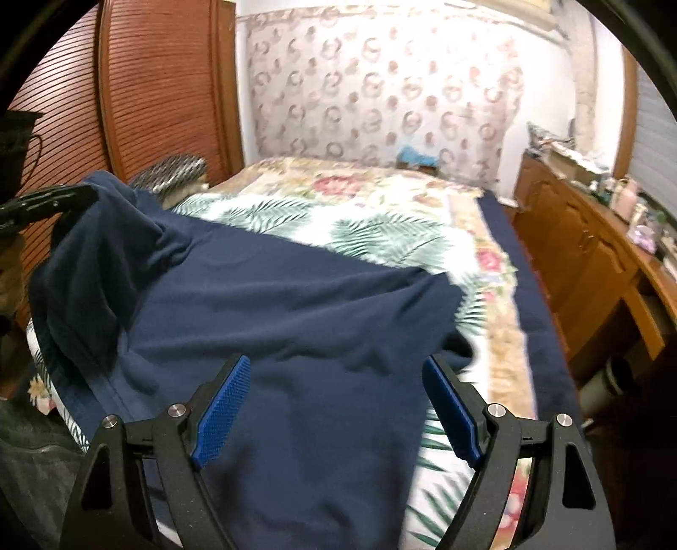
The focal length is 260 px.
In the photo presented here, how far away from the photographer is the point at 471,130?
4.943ft

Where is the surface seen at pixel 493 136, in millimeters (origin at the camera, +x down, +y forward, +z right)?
(-1133, 1471, 1164)

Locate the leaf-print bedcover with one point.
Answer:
(381, 237)

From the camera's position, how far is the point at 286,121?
6.054 ft

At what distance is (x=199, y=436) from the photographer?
6.2cm

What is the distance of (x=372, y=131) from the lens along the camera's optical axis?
69.49 inches

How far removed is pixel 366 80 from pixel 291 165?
0.934m

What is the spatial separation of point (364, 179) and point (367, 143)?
757mm

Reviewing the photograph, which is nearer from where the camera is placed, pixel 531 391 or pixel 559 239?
pixel 531 391

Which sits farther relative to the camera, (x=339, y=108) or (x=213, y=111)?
(x=339, y=108)

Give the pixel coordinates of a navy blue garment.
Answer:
(295, 296)

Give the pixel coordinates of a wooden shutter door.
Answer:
(161, 85)

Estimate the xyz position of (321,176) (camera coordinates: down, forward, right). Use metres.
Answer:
(-0.617, 1.360, -0.096)

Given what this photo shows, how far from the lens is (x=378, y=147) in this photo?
6.019 ft

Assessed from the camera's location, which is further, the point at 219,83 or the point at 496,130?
the point at 496,130

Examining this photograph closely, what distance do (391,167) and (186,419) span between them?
2154 mm

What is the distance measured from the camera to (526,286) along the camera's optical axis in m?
0.723

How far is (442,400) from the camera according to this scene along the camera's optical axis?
0.301ft

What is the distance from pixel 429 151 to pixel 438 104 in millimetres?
398

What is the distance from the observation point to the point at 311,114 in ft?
5.800
